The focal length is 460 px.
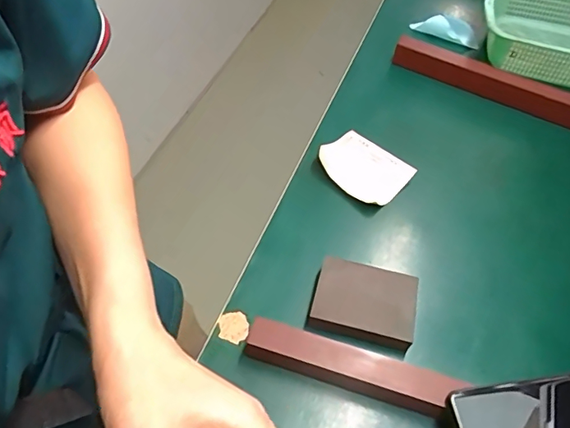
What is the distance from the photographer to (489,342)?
484 mm

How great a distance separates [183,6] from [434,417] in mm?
1647

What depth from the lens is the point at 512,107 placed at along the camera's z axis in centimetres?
65.9

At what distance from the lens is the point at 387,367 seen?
1.324 ft

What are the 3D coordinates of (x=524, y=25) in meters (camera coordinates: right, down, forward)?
(0.427, -0.335, 0.778)

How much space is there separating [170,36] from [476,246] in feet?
4.974

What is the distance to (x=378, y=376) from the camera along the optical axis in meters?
0.400

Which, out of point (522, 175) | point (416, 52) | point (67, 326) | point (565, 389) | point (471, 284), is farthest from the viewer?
point (416, 52)

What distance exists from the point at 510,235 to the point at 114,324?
47.5cm

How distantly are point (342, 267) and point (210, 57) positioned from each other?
141.5 centimetres

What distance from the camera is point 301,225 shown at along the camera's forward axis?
21.61 inches

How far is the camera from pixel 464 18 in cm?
77.1

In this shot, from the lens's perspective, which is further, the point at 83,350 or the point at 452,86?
the point at 452,86

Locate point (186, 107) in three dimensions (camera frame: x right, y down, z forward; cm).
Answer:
(-37.6, -41.4, 176.3)

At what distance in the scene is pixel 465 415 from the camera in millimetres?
369

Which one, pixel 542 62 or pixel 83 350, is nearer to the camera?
pixel 83 350

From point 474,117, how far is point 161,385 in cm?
61.5

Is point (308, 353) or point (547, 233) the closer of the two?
point (308, 353)

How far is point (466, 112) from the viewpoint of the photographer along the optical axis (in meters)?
0.677

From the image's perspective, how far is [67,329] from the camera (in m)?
0.336

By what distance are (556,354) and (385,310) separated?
0.190 meters

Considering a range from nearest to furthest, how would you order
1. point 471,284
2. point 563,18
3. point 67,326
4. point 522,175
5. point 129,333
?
1. point 129,333
2. point 67,326
3. point 471,284
4. point 522,175
5. point 563,18

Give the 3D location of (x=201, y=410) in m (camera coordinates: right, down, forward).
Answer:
(-0.037, 0.087, 0.214)
